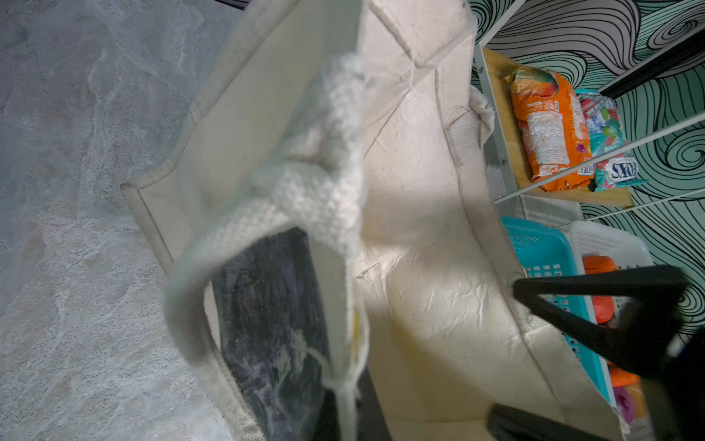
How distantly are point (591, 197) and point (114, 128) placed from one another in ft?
2.091

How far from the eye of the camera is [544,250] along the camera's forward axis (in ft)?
1.388

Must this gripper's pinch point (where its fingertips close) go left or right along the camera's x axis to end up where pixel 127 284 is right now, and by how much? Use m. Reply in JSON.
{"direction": "left", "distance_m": 0.225}

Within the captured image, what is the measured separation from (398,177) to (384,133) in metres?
0.046

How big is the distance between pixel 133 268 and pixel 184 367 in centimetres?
11.1

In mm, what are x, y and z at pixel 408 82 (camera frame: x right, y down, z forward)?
(35, -77, 142)

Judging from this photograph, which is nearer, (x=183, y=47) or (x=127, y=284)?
(x=127, y=284)

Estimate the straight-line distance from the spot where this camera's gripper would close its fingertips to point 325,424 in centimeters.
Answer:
3.3

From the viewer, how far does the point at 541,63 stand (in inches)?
23.67

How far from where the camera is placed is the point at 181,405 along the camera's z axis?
0.247 metres

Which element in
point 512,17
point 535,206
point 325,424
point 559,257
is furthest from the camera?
point 535,206

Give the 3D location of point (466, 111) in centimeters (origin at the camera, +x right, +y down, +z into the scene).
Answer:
(10.1, -9.0, 20.8)

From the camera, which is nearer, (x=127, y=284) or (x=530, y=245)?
(x=127, y=284)

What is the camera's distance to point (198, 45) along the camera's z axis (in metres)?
0.350

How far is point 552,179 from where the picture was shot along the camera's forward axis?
1.007 feet

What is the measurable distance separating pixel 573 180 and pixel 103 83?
1.981ft

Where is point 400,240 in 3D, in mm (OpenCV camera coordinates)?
(63, 18, 296)

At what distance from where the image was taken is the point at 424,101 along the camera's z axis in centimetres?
19.9

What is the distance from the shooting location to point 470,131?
21.8cm

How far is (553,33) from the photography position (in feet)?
1.756

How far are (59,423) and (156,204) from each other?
19.6cm

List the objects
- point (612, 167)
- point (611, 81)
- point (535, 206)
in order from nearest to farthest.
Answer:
1. point (612, 167)
2. point (535, 206)
3. point (611, 81)

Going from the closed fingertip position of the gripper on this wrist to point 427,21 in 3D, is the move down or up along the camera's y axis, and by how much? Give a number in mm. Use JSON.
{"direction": "up", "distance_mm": 143}

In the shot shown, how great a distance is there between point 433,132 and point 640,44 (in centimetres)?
76.5

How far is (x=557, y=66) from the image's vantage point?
613 millimetres

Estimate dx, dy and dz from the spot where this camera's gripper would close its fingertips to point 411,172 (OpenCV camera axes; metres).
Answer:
(0.064, -0.099, 0.151)

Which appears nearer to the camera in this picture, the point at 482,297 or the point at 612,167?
the point at 482,297
